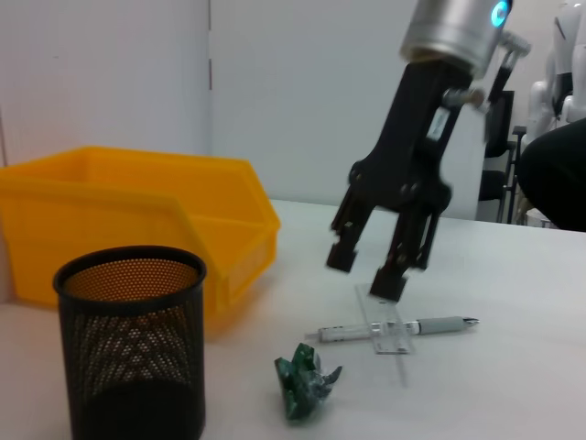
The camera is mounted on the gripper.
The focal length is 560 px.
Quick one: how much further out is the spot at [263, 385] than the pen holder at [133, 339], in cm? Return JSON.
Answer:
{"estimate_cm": 10.2}
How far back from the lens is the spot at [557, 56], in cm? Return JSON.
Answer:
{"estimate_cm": 188.1}
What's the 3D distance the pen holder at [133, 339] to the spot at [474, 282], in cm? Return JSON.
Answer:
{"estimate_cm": 38.8}
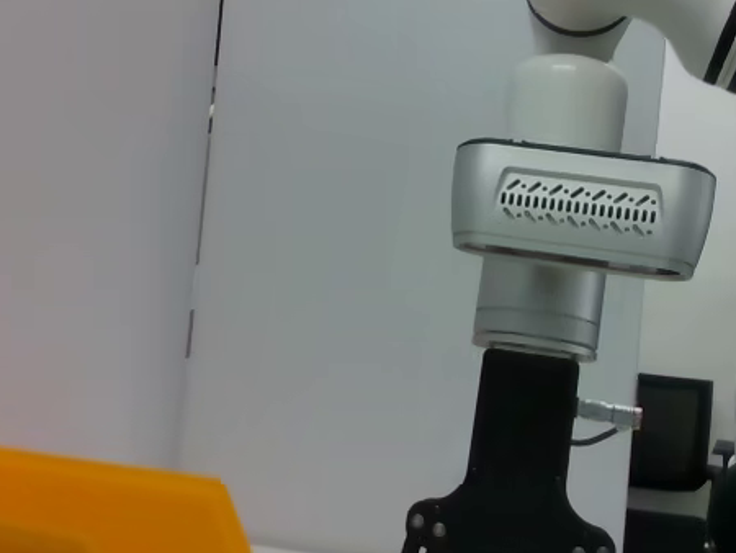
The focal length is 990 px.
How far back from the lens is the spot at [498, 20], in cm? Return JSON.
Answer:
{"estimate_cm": 85.1}
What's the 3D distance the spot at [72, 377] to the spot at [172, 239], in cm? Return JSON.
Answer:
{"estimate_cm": 17.1}
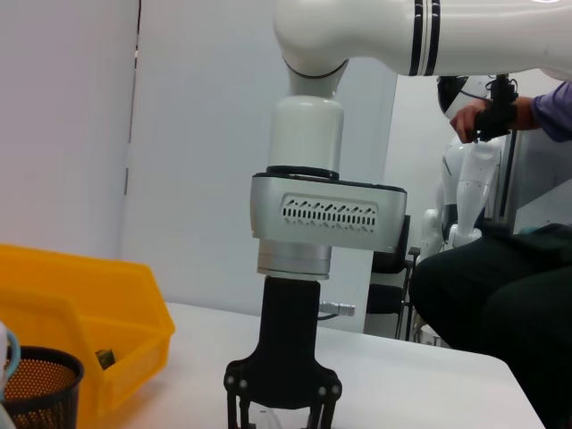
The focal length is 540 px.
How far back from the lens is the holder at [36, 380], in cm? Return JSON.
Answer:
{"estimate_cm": 35.4}
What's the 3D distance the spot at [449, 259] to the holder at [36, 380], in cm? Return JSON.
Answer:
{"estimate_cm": 102.1}
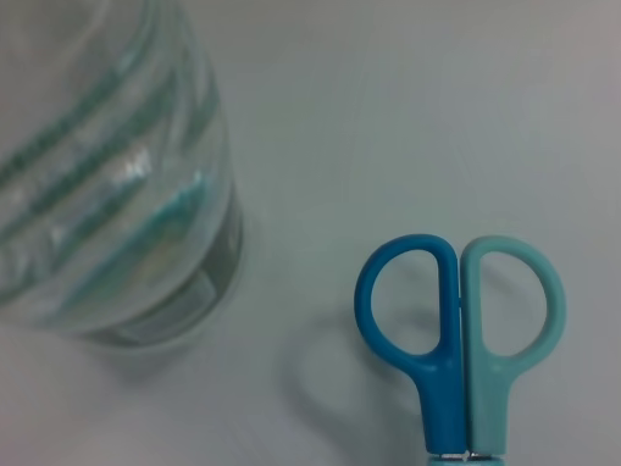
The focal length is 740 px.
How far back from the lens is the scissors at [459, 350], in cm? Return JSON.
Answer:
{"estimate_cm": 19.1}
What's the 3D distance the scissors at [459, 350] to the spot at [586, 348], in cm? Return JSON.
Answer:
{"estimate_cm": 5.2}
